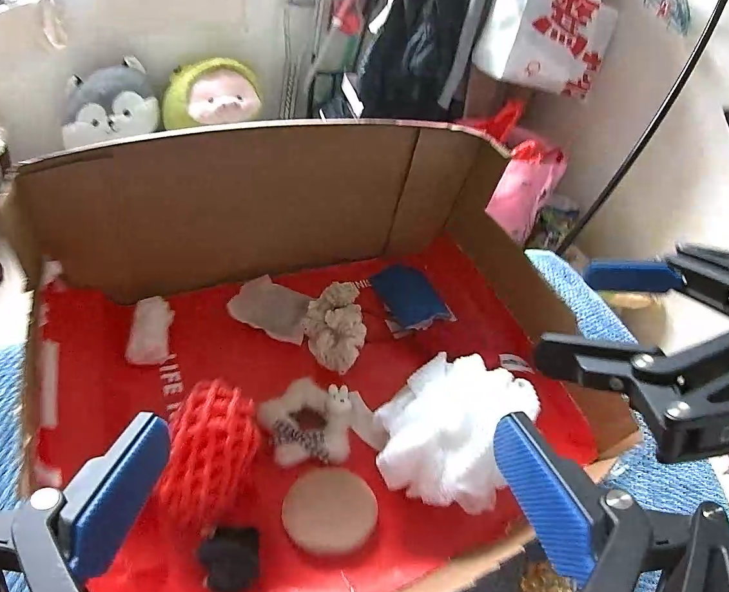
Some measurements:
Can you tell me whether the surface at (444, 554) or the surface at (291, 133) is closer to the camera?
The surface at (444, 554).
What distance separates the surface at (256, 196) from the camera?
264 millimeters.
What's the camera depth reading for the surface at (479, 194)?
331 millimeters.
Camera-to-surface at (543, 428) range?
279 millimeters.
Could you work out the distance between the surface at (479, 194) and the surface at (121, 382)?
322 millimeters.
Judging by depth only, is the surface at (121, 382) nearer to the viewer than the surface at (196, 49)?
Yes.
